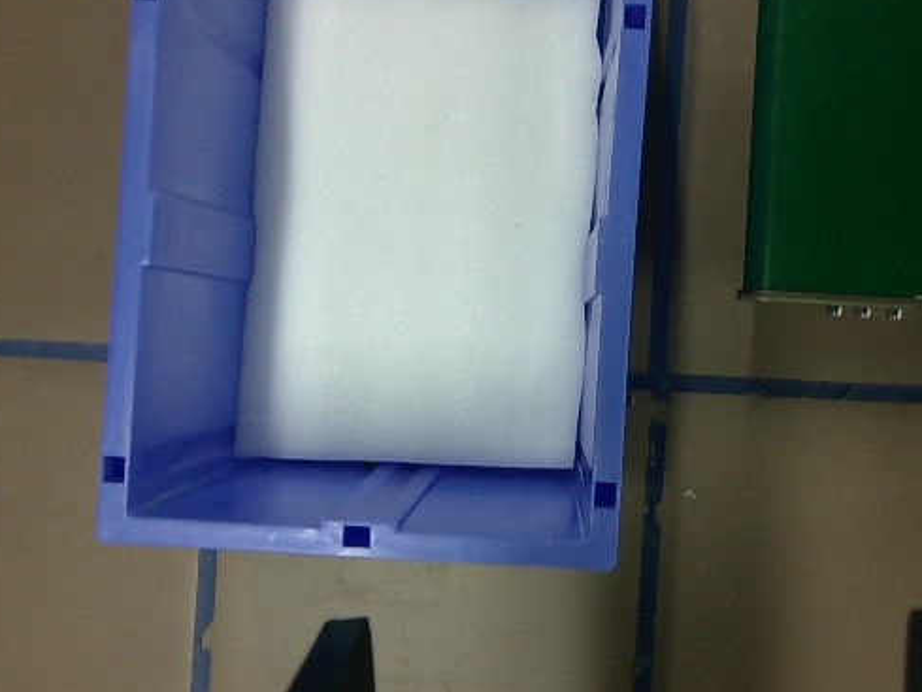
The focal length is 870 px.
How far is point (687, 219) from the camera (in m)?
0.478
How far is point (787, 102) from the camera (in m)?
0.409
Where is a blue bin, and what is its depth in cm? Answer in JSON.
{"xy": [176, 489], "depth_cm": 37.5}
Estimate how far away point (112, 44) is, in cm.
47.6
